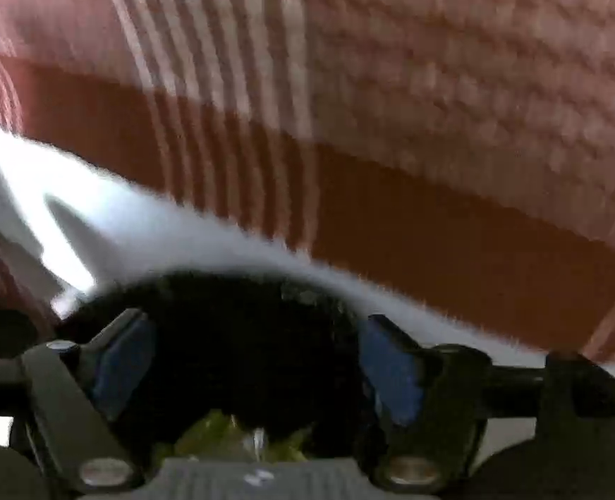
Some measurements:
Prompt: Find the depth of pixel (370, 23).
Response: 5.2 in.

Prompt: quick q: pixel (550, 369) farther from cam than pixel (482, 30)? Yes or no?
Response: No.

Prompt: Let me know whether pixel (34, 218) is farther from the camera than 15 in. Yes or no?
Response: Yes.

Prompt: Pixel (507, 101) or pixel (237, 44): which one is farther away from the camera?
Response: Pixel (237, 44).

Prompt: Please report the distance between the lens and pixel (61, 367).
Response: 3.2 in.

